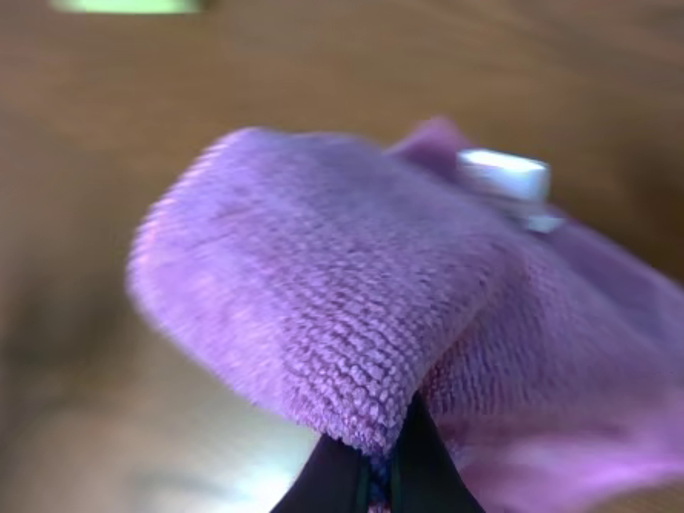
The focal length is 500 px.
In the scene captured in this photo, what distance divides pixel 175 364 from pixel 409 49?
0.31 metres

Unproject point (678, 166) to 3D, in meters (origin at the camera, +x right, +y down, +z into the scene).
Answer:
(0.223, -0.059, 0.312)

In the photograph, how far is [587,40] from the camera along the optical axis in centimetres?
35.6

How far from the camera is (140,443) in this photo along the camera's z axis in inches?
14.88

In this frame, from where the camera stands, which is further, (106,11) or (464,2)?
(106,11)

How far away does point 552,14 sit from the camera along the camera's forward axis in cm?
37.2

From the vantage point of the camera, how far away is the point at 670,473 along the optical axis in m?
0.27

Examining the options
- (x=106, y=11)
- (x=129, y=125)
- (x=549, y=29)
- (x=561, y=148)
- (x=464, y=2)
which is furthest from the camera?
(x=106, y=11)

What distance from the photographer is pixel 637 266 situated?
0.990ft

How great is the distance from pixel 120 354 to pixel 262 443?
0.14 metres

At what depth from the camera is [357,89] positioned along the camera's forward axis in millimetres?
407

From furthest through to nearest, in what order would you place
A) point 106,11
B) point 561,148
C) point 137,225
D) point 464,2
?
point 106,11
point 137,225
point 464,2
point 561,148

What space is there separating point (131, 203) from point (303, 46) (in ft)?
0.67

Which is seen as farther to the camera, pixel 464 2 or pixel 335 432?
pixel 464 2

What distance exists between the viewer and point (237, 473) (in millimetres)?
348

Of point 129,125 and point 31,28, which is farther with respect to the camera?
point 31,28

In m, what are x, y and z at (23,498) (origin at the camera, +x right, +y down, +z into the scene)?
(-0.241, 0.184, 0.396)

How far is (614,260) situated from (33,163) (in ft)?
1.70

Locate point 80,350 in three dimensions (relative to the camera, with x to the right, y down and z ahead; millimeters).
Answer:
(-210, 76, 418)

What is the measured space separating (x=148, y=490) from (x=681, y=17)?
1.683ft

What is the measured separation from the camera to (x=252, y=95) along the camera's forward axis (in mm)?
439

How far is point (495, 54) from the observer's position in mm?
378

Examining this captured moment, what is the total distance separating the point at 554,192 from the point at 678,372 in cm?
13.5
